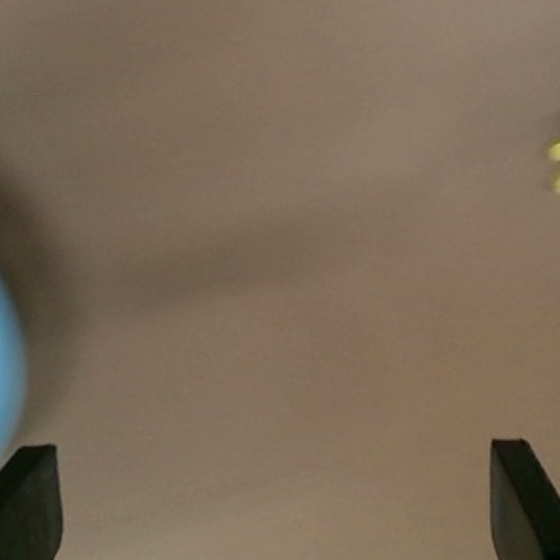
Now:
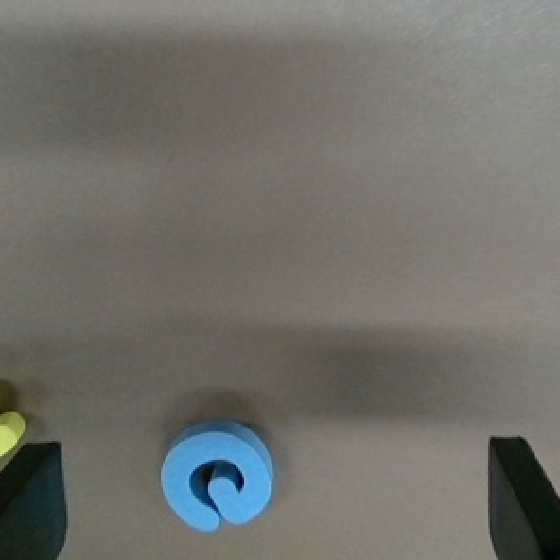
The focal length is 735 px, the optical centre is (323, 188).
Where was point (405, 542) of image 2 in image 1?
out of view
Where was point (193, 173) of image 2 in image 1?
out of view
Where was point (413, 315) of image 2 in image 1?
out of view
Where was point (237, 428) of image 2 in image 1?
out of view
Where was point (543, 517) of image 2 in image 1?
on the gripper
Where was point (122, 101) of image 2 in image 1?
out of view
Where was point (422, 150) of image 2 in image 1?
out of view
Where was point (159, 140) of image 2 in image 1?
out of view
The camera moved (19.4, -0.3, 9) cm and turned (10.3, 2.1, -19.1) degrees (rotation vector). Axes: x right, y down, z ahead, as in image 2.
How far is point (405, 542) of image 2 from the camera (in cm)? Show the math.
In image 1: out of view, so can't triangulate
Estimated depth: about 22.2 cm
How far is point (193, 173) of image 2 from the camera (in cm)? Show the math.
In image 1: out of view, so can't triangulate
Estimated depth: about 19.8 cm
